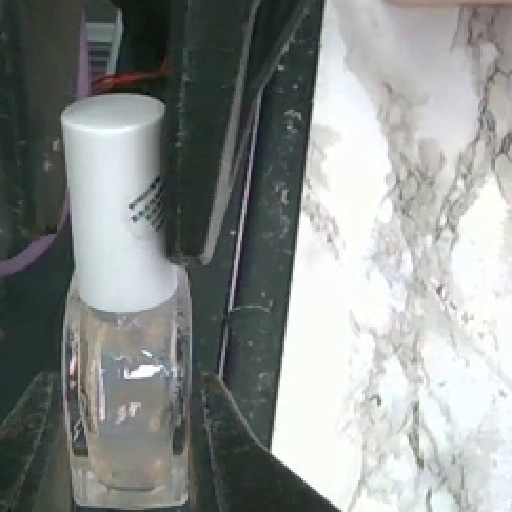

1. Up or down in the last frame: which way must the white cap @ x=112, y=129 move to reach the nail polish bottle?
down
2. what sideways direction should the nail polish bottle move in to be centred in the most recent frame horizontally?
right
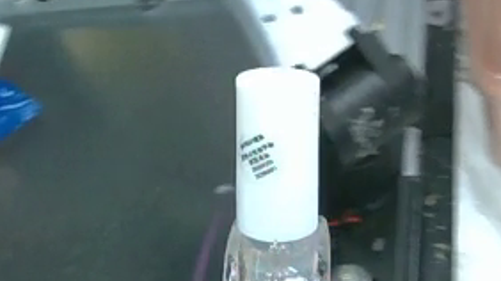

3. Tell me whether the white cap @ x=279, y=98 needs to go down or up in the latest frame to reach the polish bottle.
down
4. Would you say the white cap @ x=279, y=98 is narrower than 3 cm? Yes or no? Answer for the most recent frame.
yes
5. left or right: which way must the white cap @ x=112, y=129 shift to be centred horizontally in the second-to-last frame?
right
